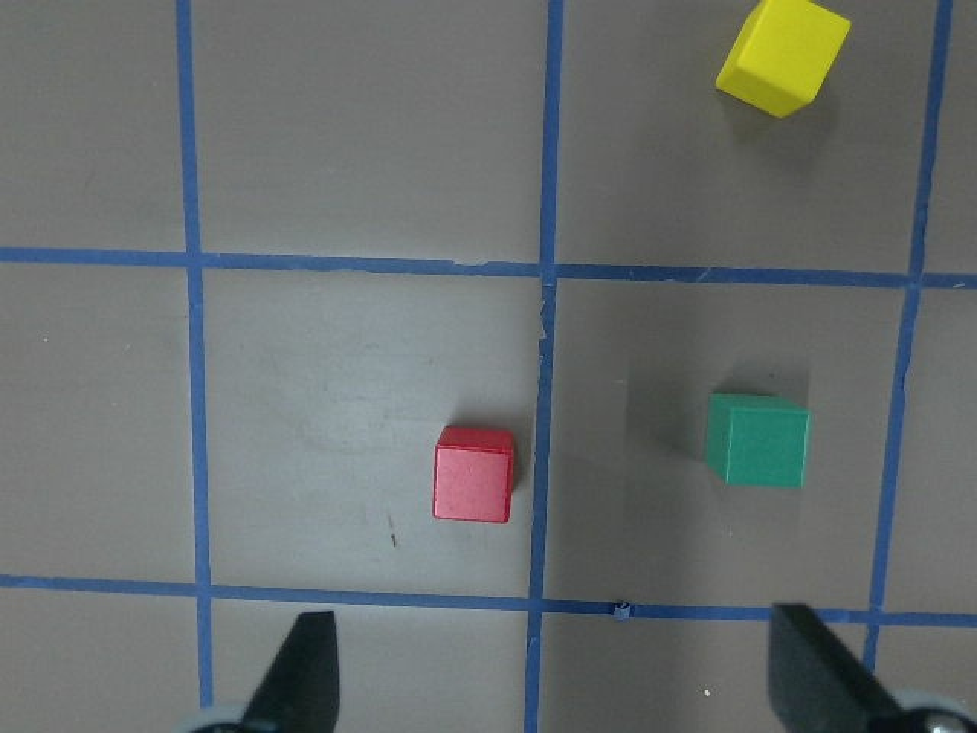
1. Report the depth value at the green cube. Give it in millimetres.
433 mm
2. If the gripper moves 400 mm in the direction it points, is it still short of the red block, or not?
no
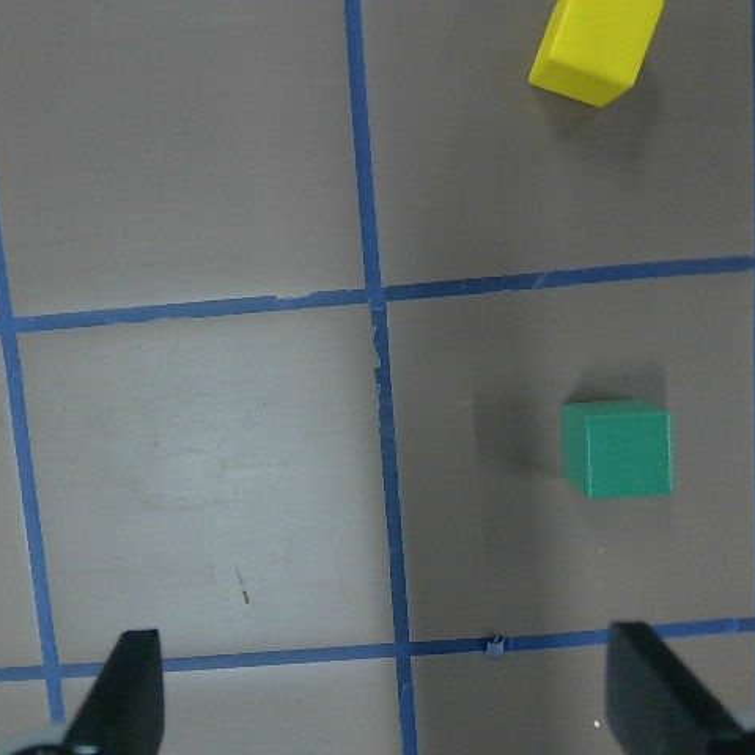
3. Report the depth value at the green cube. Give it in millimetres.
417 mm
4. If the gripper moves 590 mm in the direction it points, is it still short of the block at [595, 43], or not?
no
